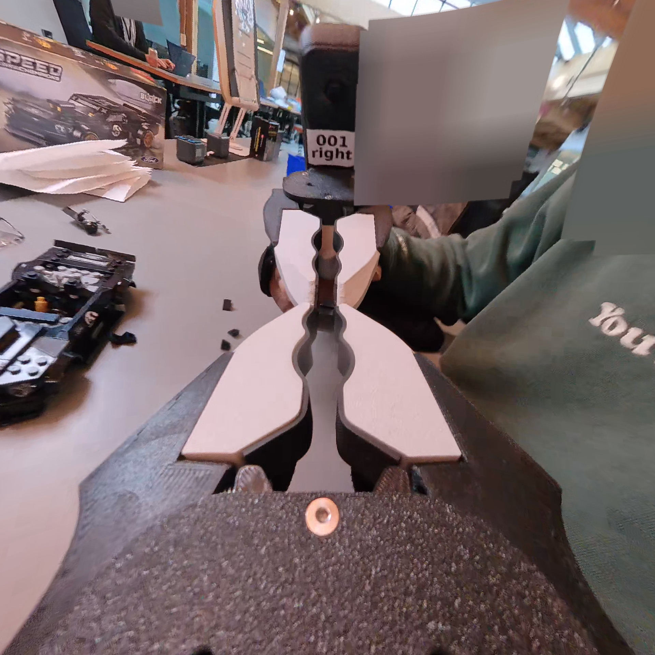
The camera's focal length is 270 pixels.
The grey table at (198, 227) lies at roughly 0.431 m from the camera.
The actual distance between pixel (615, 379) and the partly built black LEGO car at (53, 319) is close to 0.378 m.
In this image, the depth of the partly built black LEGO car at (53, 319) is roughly 0.191 m.
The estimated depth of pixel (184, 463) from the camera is 0.061 m.
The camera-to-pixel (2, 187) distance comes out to 0.343 m.
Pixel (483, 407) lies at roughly 0.258 m from the camera.
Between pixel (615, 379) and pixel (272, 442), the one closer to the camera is pixel (272, 442).
